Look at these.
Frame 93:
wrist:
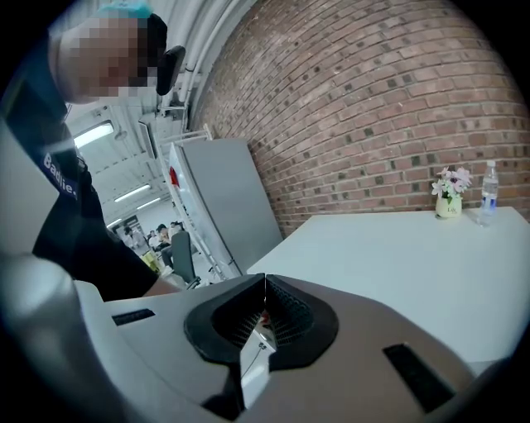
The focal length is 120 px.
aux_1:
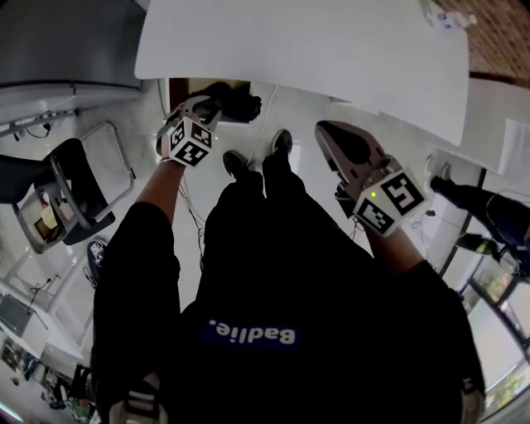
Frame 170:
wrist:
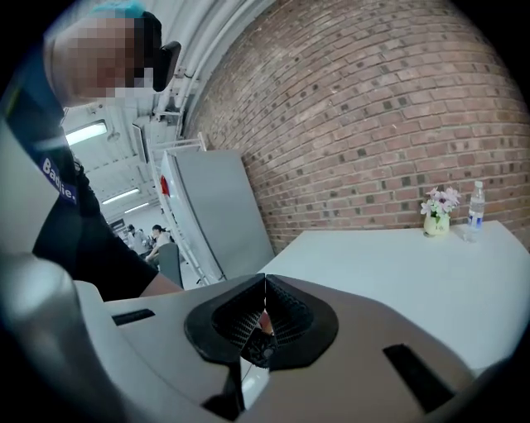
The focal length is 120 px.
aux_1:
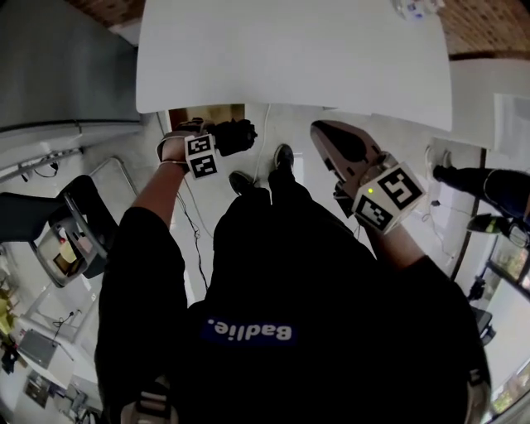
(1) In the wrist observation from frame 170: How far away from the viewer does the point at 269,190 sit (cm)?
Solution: About 98.2 centimetres from the camera.
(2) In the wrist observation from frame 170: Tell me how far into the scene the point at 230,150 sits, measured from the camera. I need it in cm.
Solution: 90.0 centimetres.
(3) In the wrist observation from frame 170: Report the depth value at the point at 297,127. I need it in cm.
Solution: It's 65.2 centimetres away.
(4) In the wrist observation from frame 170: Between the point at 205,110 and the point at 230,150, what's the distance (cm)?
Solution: It's about 90.1 centimetres.
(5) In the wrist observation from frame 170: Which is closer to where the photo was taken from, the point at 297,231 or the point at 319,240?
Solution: It's the point at 319,240.
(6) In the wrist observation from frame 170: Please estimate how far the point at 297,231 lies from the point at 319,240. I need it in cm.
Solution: approx 25.4 centimetres
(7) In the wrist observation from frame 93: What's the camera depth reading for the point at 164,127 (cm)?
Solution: Roughly 145.7 centimetres.
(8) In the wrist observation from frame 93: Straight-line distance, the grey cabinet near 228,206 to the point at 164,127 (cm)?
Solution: Around 198.7 centimetres.
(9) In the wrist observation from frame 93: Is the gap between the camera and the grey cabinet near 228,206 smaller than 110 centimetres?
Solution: Yep.
